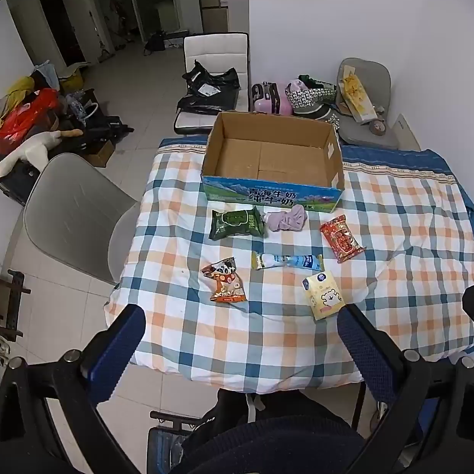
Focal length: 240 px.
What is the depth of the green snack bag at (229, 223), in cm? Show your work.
True size ≈ 11.8 cm
Endpoints: (211, 225), (262, 221)
Size in the image = √((262 - 211)² + (225 - 221)²) = 51 px
Depth = focal length · true size / size in the image = 240 · 11.8 / 51 = 55.5 cm
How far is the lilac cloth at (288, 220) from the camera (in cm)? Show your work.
True size ≈ 9.4 cm
Endpoints: (268, 226), (305, 215)
Size in the image = √((305 - 268)² + (226 - 215)²) = 39 px
Depth = focal length · true size / size in the image = 240 · 9.4 / 39 = 57.8 cm
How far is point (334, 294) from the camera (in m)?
0.452
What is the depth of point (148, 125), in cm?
182.5
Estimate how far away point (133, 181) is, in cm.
155.9
